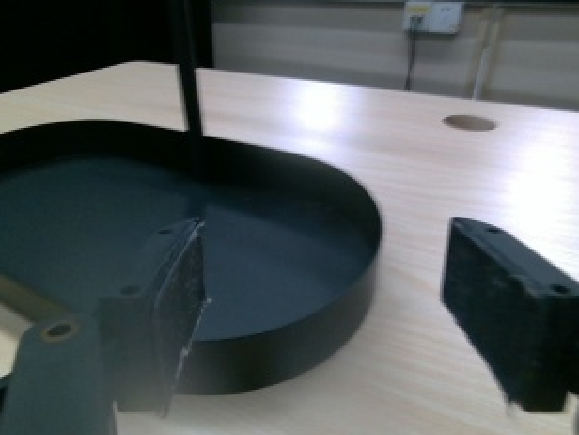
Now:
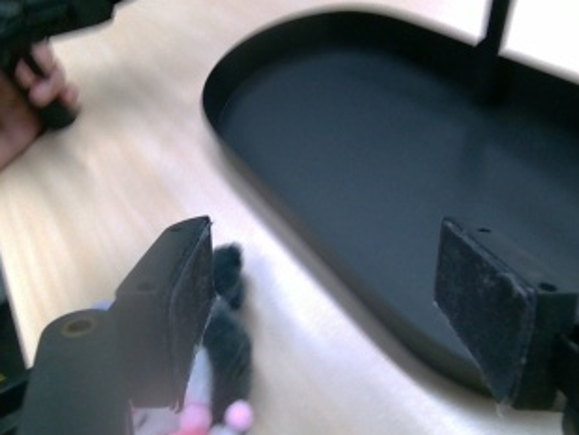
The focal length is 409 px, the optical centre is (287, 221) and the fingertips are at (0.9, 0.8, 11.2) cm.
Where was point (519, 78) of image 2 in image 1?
[220, 152]
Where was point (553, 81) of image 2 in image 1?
[243, 149]
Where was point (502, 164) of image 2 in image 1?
[222, 215]
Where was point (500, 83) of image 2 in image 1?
[211, 159]
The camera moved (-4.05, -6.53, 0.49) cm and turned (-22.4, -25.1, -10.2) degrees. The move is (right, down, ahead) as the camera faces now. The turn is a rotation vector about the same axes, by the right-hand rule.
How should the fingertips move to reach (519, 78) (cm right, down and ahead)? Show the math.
In image 1: (220, 152)
Lens distortion: small
With the camera's turn undone = (220, 152) rotated by (22.4, 25.1, 10.2) degrees = (442, -38)
Shift in y = -38 - 78 = -116 px
Pixels from centre = -38 - 221 = -259 px
Depth = (focal length · move down - pixels from centre · move ahead) / shift = (409 · (-6.53) - (-259) · 0.49) / (-116) = (-2670.77 - (-126.91)) / (-116) = -2543.86 / (-116) = 21.9 cm
Right of the camera = (x - centre x) · depth / focal length = (519 - 287) · 21.9 / 409 = 12.4 cm
Down from the camera = (y - centre y) · depth / focal length = (78 - 221) · 21.9 / 409 = -7.7 cm
Offset = (right, down, depth) - fingertips = (12.4, -7.7, 21.9) - (0.9, 0.8, 11.2) = (11.5, -8.5, 10.7) cm
Would the fingertips close on that exact spot? no
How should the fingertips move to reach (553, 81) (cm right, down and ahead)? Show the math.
In image 1: (243, 149)
Lens distortion: small
With the camera's turn undone = (243, 149) rotated by (22.4, 25.1, 10.2) degrees = (472, -42)
Shift in y = -42 - 81 = -123 px
Pixels from centre = -42 - 221 = -263 px
Depth = (focal length · move down - pixels from centre · move ahead) / shift = (409 · (-6.53) - (-263) · 0.49) / (-123) = (-2670.77 - (-128.87)) / (-123) = -2541.9 / (-123) = 20.7 cm
Right of the camera = (x - centre x) · depth / focal length = (553 - 287) · 20.7 / 409 = 13.5 cm
Down from the camera = (y - centre y) · depth / focal length = (81 - 221) · 20.7 / 409 = -7.1 cm
Offset = (right, down, depth) - fingertips = (13.5, -7.1, 20.7) - (0.9, 0.8, 11.2) = (12.6, -7.9, 9.5) cm
Would the fingertips close on that exact spot? no
